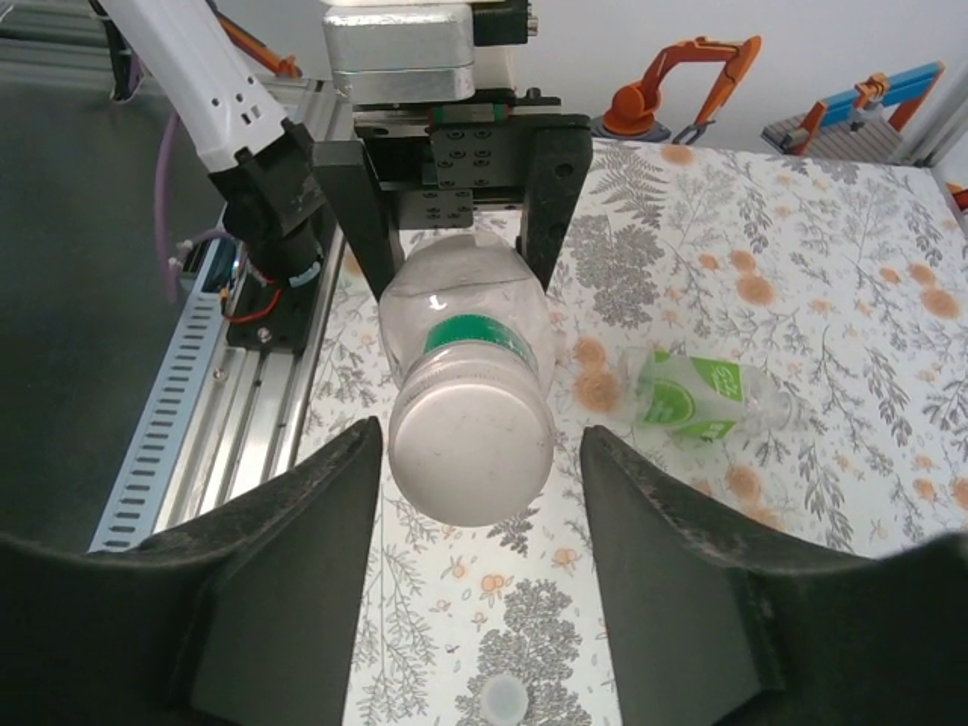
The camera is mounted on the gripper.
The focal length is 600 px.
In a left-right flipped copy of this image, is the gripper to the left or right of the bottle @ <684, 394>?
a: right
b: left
a
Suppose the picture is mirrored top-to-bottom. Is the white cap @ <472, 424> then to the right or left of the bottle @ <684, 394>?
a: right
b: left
b
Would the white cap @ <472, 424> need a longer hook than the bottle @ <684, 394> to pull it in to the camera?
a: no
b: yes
a
